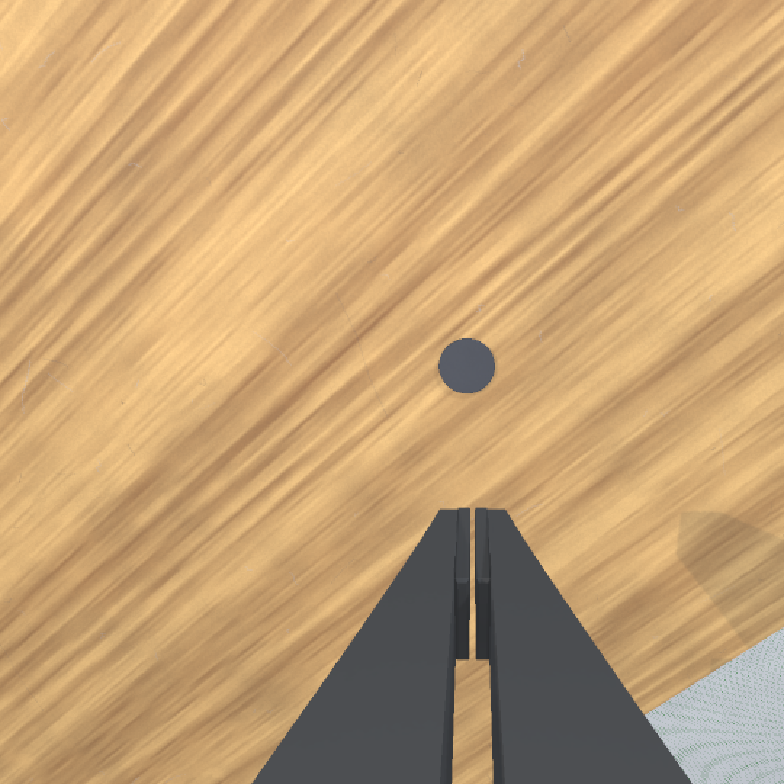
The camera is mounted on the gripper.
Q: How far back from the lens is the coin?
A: Depth: 0.216 m.
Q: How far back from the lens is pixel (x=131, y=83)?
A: Depth: 0.194 m.
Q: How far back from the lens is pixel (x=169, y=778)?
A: Depth: 0.279 m.
